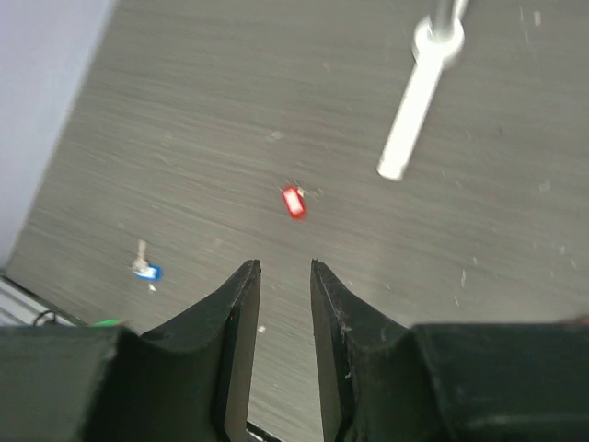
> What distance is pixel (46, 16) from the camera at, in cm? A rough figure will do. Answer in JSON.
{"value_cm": 65}
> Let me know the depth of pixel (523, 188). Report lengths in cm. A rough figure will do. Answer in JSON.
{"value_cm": 41}
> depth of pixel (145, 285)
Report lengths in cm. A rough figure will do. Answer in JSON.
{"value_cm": 55}
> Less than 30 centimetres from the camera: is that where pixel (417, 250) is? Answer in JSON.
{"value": false}
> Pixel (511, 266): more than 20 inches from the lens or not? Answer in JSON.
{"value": false}
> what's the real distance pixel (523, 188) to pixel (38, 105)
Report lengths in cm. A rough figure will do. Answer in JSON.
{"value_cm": 82}
